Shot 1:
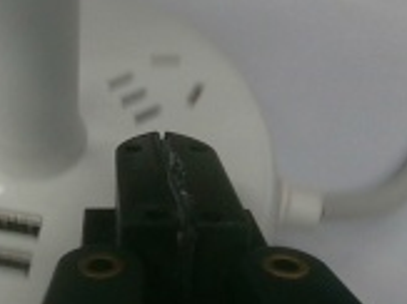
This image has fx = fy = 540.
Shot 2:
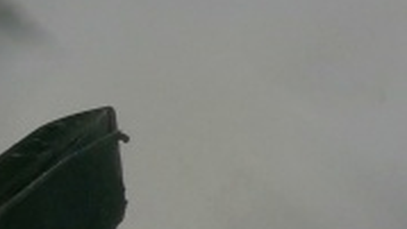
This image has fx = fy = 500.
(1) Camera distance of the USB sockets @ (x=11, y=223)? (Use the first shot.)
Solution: Around 11 centimeters.
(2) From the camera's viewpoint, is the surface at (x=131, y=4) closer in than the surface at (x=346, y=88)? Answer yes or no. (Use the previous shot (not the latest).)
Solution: Yes.
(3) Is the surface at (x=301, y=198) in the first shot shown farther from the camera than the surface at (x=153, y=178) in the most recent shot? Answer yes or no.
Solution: No.
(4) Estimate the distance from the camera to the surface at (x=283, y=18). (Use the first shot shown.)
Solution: Around 21 centimeters.
